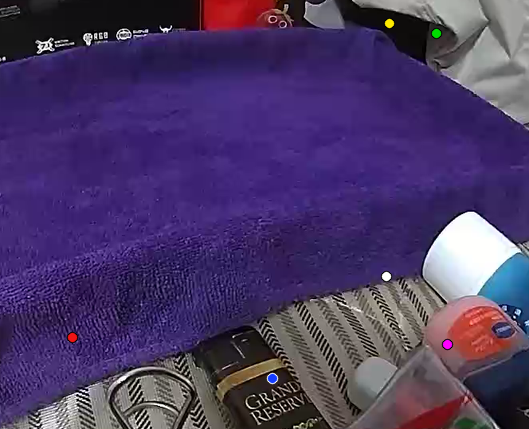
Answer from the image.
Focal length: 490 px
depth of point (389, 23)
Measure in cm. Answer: Around 41.6 centimetres
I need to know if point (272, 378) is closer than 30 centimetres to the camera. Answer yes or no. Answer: Yes
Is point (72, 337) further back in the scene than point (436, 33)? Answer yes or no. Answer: No
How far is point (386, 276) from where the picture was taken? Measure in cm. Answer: Around 18.4 centimetres
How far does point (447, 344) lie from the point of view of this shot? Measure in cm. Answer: Around 13.4 centimetres
